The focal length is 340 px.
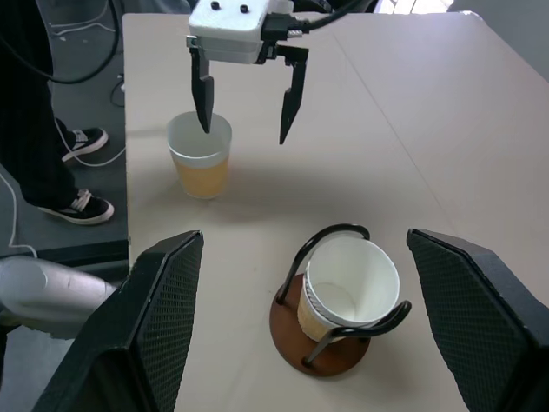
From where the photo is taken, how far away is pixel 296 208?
0.42 meters

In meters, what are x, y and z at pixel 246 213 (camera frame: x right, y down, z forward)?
(-0.034, 0.009, 0.408)

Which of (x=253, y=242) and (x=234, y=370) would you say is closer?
(x=234, y=370)

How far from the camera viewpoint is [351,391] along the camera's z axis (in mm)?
311

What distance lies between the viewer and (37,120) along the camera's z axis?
33.75 inches

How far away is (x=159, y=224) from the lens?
38.6cm

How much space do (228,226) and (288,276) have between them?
0.13m

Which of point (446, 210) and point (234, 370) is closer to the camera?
point (234, 370)

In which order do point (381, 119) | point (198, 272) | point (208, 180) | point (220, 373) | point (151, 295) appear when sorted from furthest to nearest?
point (381, 119) → point (208, 180) → point (220, 373) → point (198, 272) → point (151, 295)

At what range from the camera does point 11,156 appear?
886 millimetres

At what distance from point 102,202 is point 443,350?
50.05 inches

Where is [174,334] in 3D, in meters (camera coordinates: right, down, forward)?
(-0.022, 0.028, 0.074)

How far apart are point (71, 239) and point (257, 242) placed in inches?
39.47

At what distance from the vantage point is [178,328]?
3.03 inches

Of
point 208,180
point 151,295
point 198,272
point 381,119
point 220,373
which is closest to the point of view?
point 151,295

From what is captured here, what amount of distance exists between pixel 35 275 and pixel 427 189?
51.3cm

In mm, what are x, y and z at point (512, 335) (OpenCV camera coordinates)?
(43, 23, 61)

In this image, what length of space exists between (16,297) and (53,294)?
0.04m

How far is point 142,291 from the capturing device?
0.219ft

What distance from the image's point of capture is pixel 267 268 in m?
0.37

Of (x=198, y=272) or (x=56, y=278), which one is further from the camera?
(x=56, y=278)

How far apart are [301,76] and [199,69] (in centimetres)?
9.1

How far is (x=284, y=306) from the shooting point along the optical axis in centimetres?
34.4
